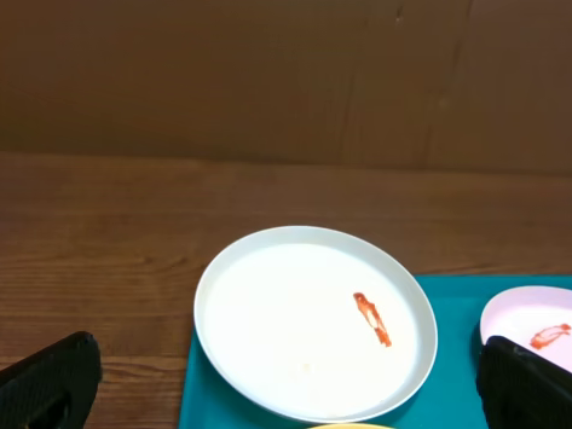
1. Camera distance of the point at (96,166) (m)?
Approximately 0.554 metres
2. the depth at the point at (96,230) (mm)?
Approximately 422 millimetres
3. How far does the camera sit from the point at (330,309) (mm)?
Approximately 329 millimetres
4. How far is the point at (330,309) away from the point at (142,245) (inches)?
Approximately 8.1 inches
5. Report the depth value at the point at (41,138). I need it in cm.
Approximately 57.8 centimetres
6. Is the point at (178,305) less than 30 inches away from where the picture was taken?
Yes
